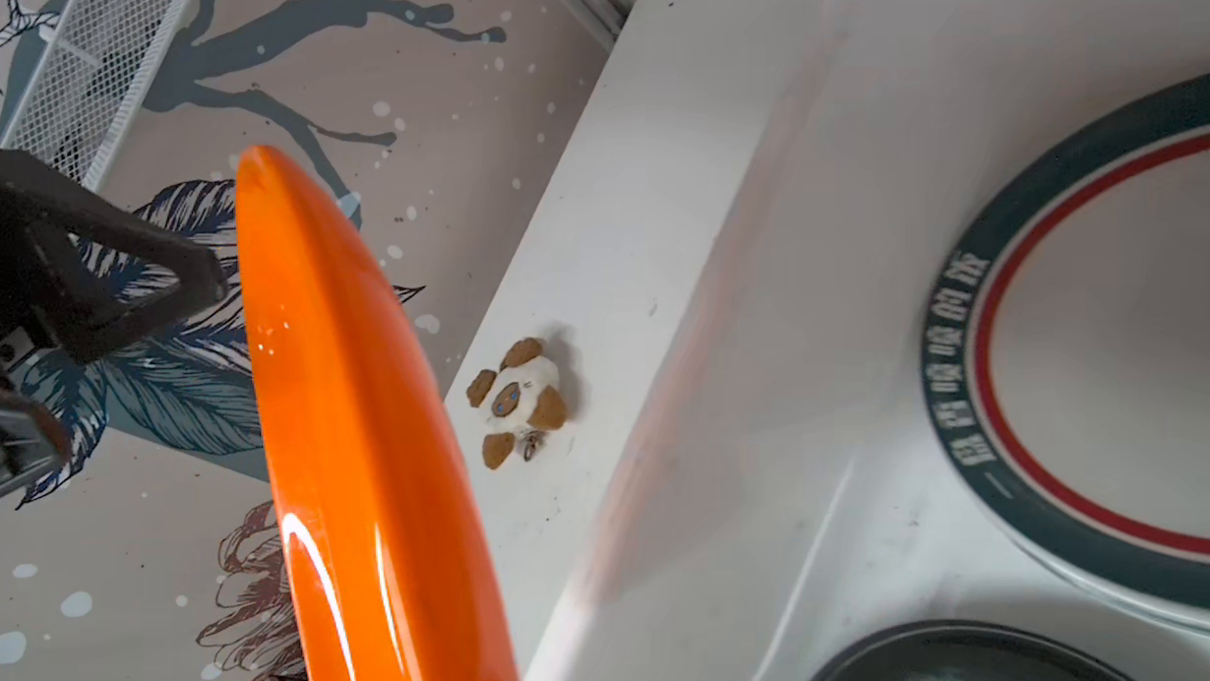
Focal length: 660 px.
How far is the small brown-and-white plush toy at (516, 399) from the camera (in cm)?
47.1
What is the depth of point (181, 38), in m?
0.511
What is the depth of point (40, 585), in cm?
56.6
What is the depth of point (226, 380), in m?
0.596
